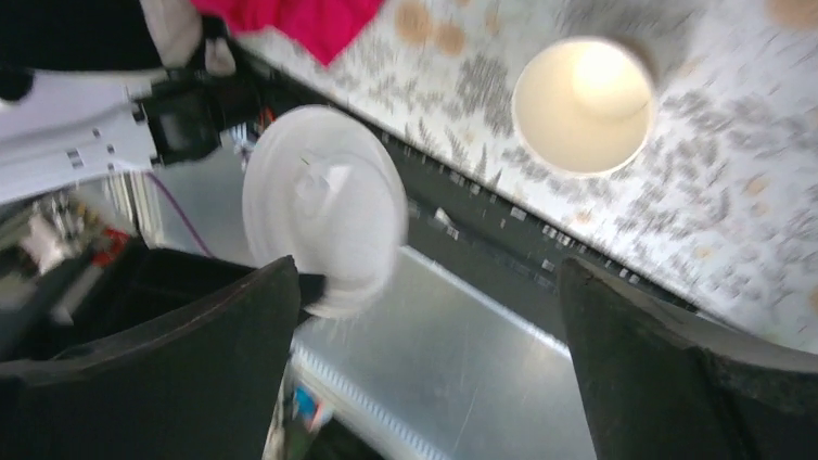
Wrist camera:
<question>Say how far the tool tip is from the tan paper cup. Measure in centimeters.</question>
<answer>27.8cm.</answer>
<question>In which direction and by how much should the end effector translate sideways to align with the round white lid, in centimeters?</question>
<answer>Left 4.7cm.</answer>
